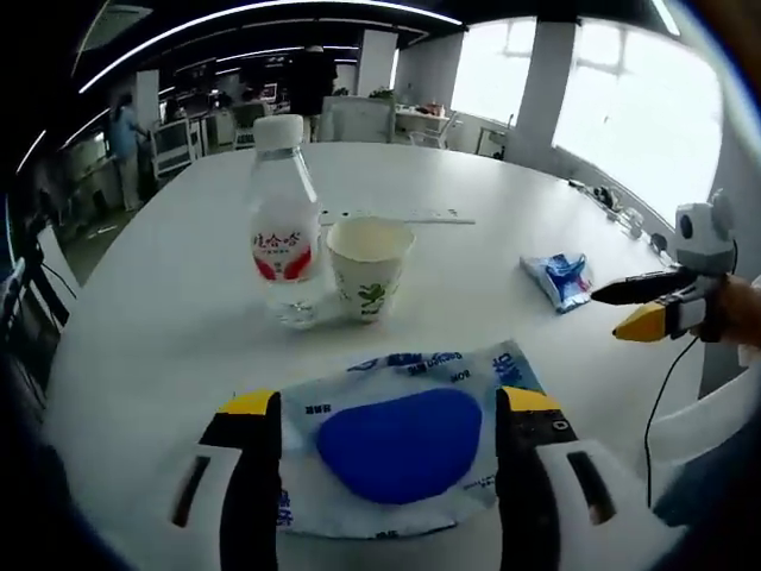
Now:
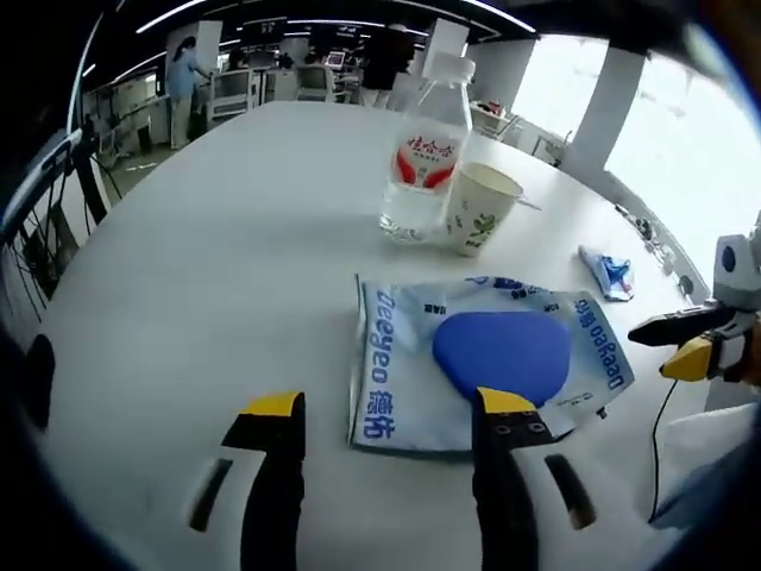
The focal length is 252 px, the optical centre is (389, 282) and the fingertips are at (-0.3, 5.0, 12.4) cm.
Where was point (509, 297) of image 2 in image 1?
[407, 375]
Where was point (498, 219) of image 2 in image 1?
[386, 283]
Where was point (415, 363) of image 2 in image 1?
[306, 463]
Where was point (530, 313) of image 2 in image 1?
[432, 391]
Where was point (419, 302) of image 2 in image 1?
[300, 405]
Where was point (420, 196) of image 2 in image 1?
[290, 287]
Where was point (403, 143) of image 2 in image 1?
[251, 242]
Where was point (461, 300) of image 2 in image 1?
[348, 391]
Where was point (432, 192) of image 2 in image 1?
[298, 280]
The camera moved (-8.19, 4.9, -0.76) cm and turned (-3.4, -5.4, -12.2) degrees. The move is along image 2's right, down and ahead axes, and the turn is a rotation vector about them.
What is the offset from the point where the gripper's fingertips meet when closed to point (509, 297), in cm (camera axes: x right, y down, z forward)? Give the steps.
Match in image 1: (407, 375)
Lens distortion: too large to triangulate
Estimated depth ≈ 18.6 cm
Right of the camera ≈ 9.7 cm
Down from the camera ≈ 1.2 cm
Offset = (right, down, depth) - fingertips = (9.7, 1.2, 18.6) - (-0.3, 5.0, 12.4) = (10.0, -3.8, 6.2) cm
Between the fingers? no
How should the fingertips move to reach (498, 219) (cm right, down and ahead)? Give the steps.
Match in image 1: (386, 283)
Lens distortion: too large to triangulate
Estimated depth ≈ 21.1 cm
Right of the camera ≈ 10.1 cm
Down from the camera ≈ -5.8 cm
Offset = (right, down, depth) - fingertips = (10.1, -5.8, 21.1) - (-0.3, 5.0, 12.4) = (10.4, -10.8, 8.7) cm
Between the fingers? no
